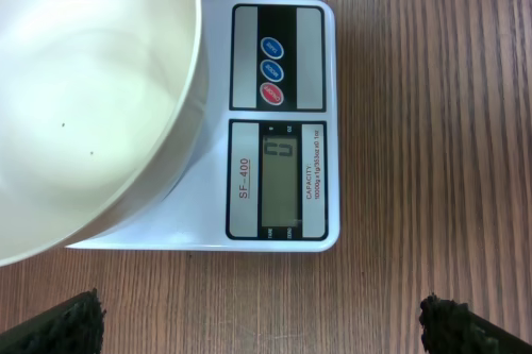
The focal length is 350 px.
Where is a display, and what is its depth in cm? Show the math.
Position in the image: (281, 145)
Endpoints: (279, 136), (279, 226)
Span in pixels = 226 − 136 = 90 px
True span ≈ 5.1 cm
Distance = focal length × true span / span in pixels = 350 × 5.1 / 90 = 19.8 cm
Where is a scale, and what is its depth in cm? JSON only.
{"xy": [252, 200], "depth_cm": 19.1}
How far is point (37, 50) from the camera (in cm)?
20.4
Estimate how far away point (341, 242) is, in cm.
20.3
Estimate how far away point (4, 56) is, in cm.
19.9
